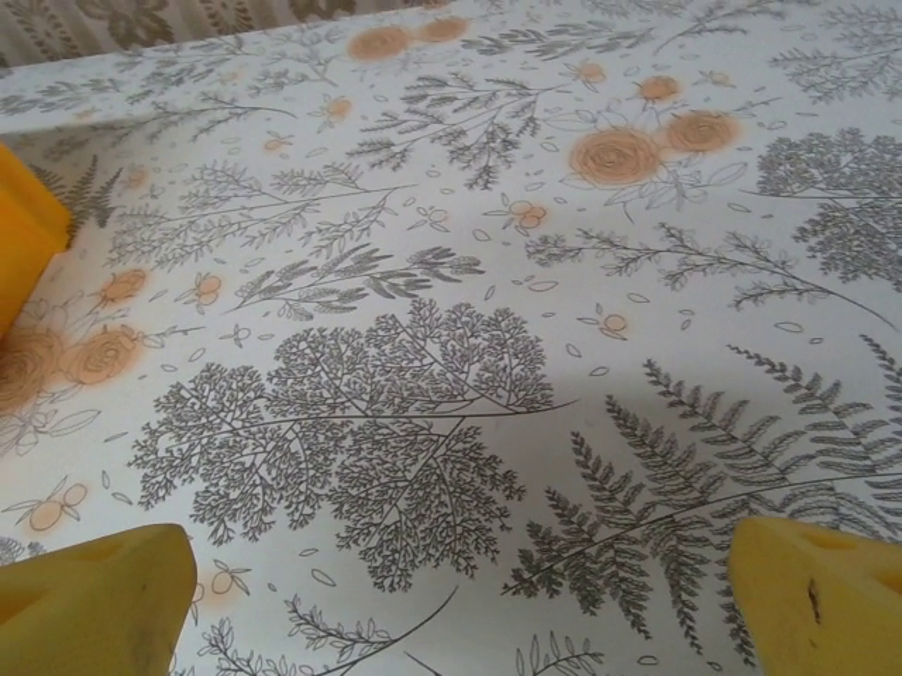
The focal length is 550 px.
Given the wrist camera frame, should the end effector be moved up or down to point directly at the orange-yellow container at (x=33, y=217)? up
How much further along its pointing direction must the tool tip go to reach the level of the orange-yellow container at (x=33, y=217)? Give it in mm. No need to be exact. 187
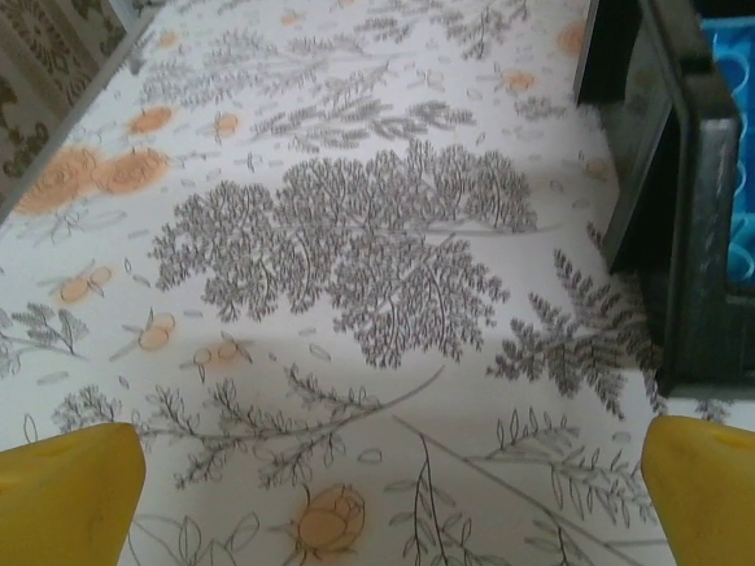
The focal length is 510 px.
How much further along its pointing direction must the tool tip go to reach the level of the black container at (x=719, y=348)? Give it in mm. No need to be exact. 31
